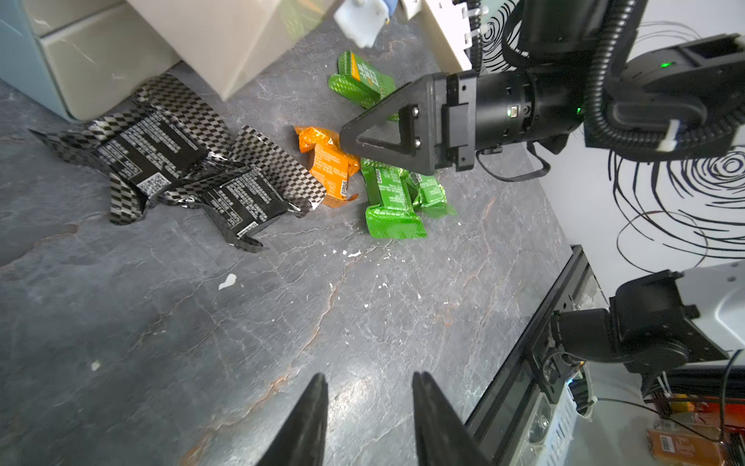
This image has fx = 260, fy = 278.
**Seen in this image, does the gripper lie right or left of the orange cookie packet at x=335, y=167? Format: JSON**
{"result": "right"}

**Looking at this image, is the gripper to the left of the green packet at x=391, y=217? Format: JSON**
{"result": true}

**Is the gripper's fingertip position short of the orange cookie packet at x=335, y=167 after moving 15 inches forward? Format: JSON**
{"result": false}

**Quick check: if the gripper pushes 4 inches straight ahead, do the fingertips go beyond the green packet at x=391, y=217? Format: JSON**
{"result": false}

